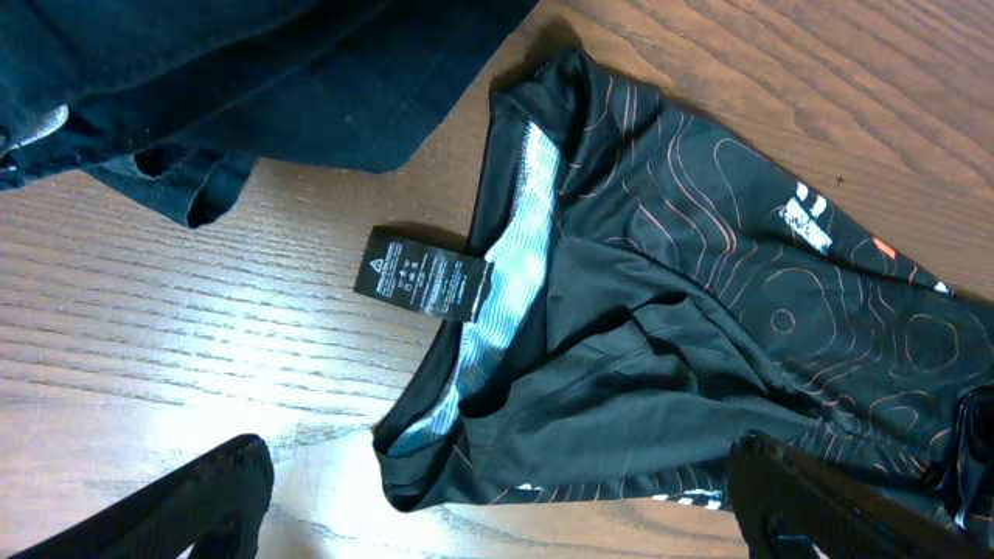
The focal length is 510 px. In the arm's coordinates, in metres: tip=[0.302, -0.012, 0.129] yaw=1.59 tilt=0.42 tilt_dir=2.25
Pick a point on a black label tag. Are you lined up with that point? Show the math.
Black label tag: at (429, 280)
Going straight down, the gripper lands at: (395, 298)
Gap right in the picture ≈ 0.014 m
Gap up in the picture ≈ 0.007 m
Picture right, in the arm's axes = (cos(yaw), sin(yaw)) = (cos(1.59), sin(1.59)) = (-0.019, 1.000)
Picture up, in the arm's axes = (-sin(yaw), cos(yaw)) = (-1.000, -0.019)
Move = gap right × picture right + gap up × picture up = 0.014 × (-0.019, 1.000) + 0.007 × (-1.000, -0.019) = (-0.007, 0.014) m
New position = tip + move = (0.302, -0.012) + (-0.007, 0.014) = (0.295, 0.002) m
Distance to move = √((-0.007)² + 0.014²) = 0.016 m
Lined up (within 0.02 m)? 0.016 < 0.02, so yes
